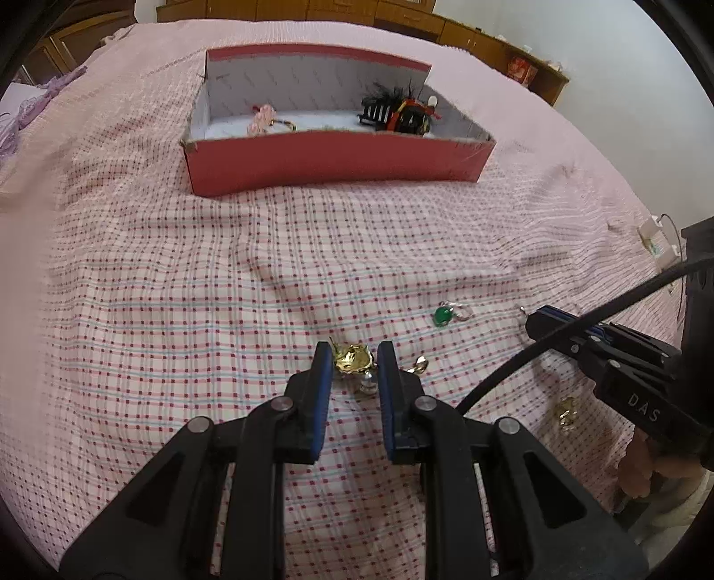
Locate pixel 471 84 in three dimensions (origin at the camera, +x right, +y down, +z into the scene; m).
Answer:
(0.302, -0.514, 0.511)

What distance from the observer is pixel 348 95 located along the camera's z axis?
274 millimetres

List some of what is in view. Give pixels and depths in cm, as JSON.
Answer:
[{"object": "bed", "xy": [178, 290], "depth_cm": 12.2}, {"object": "gold earring", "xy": [352, 358], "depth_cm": 12.3}, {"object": "red box", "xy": [330, 164], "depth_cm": 18.1}, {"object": "black feathery clip", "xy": [377, 109], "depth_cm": 25.7}]

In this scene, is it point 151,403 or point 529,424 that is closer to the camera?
point 151,403

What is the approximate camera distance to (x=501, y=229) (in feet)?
0.691

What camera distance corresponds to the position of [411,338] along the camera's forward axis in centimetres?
13.5

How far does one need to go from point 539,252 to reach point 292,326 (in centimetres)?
20.8

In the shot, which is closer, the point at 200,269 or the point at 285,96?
the point at 200,269

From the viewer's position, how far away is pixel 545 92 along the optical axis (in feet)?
4.557

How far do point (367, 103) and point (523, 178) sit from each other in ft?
0.692

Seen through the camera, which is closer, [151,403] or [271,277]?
[151,403]

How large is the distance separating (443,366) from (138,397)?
15.0 centimetres

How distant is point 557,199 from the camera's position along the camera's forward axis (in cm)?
28.5

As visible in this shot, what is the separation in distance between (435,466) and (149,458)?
114 mm

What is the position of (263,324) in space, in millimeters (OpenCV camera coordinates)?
(-43, 19, 126)

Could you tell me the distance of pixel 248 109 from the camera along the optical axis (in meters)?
0.251

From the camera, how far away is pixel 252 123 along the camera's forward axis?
206 millimetres

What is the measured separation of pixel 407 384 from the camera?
8.9 cm
